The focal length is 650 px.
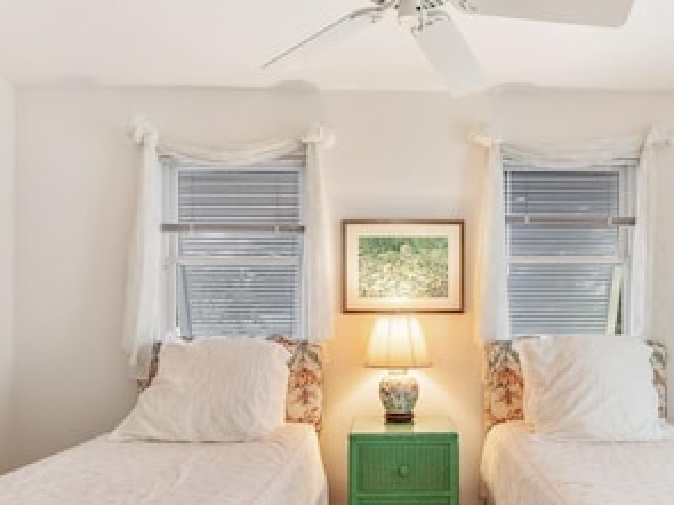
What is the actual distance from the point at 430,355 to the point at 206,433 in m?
1.24

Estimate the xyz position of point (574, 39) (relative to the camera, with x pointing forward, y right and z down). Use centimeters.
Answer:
(286, 106, -93)

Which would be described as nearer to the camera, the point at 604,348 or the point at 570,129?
the point at 604,348

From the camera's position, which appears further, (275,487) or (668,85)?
(668,85)

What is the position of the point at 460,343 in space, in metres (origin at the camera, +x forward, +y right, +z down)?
(3.45, 0.68, 0.50)

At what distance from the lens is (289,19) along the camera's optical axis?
2788 millimetres

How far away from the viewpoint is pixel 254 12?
9.02 feet

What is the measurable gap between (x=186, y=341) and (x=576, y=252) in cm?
211

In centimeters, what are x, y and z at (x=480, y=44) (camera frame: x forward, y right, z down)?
(296, 66, -92)

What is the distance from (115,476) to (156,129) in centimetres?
199

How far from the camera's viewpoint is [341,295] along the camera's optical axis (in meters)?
3.53

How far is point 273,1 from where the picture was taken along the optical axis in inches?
104

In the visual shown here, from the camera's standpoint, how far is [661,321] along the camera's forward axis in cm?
326

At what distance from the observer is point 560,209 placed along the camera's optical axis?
3497 millimetres

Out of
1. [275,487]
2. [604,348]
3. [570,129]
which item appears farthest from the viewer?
[570,129]

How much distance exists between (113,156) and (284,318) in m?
1.25

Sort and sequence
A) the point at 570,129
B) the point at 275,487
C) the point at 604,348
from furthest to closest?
1. the point at 570,129
2. the point at 604,348
3. the point at 275,487

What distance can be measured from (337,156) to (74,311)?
1.63 metres

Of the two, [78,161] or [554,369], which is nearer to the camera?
[554,369]

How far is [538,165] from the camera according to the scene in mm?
3461

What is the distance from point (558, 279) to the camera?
3.46 metres

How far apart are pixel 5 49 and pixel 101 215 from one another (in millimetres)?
879

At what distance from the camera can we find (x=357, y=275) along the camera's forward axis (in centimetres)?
352
